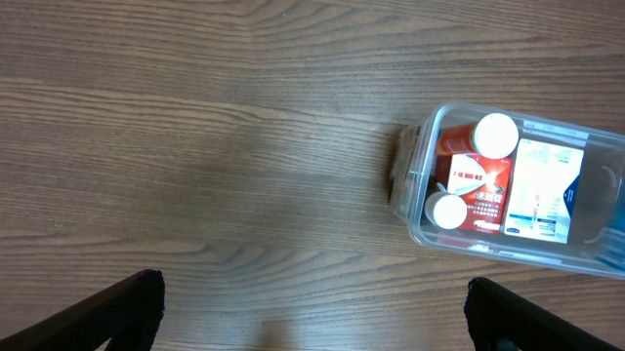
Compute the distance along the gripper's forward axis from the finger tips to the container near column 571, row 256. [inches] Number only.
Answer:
7.5
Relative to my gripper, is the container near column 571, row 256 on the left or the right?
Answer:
right
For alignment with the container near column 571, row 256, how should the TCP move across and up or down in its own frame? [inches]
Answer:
right 10.7 / down 5.9
